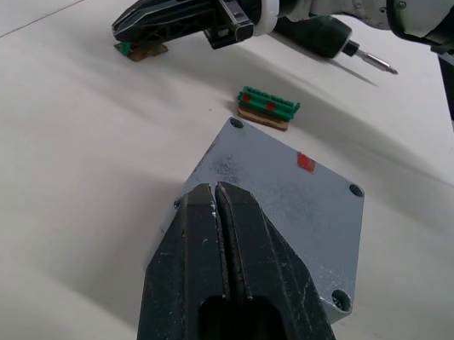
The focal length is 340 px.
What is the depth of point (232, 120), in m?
0.170
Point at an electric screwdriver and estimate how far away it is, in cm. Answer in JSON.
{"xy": [330, 38], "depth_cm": 35.4}
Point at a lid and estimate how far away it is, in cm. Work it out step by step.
Location: (284, 193)
Opposite edges: (213, 142), (357, 264)
Apparent span = √((357 − 213)² + (264 − 142)²) = 189 px
Actual span ≈ 7.9 cm
Depth = focal length × actual span / apparent span = 340 × 7.9 / 189 = 14.2 cm
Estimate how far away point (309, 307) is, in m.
0.057
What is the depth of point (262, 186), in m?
0.146
